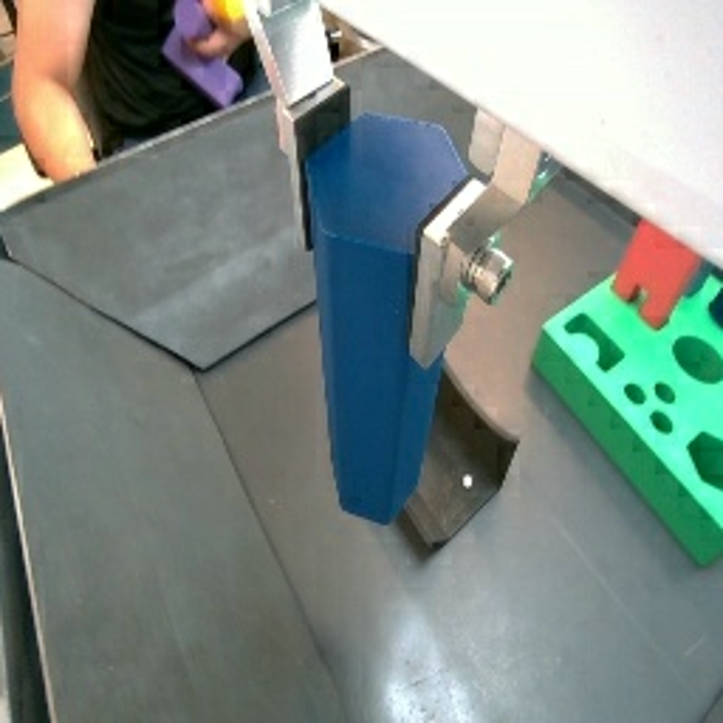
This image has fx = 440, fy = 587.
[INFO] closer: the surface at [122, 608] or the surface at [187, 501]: the surface at [122, 608]
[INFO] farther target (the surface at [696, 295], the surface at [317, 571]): the surface at [696, 295]
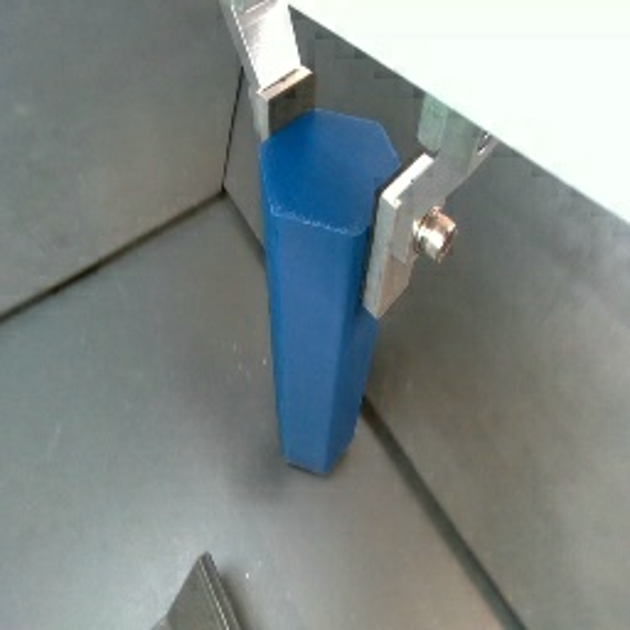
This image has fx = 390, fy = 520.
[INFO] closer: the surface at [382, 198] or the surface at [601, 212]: the surface at [382, 198]
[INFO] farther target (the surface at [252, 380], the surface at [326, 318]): the surface at [252, 380]
